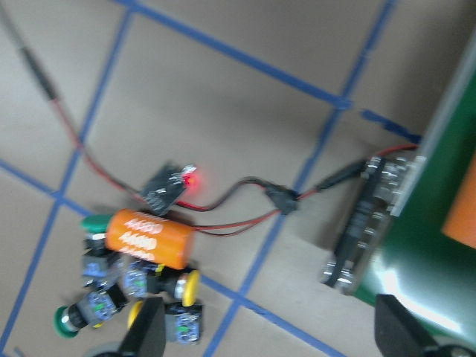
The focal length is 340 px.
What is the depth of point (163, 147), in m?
0.383
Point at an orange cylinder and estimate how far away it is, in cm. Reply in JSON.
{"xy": [152, 238], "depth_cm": 34.7}
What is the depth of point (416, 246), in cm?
30.8
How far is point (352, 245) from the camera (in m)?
0.321
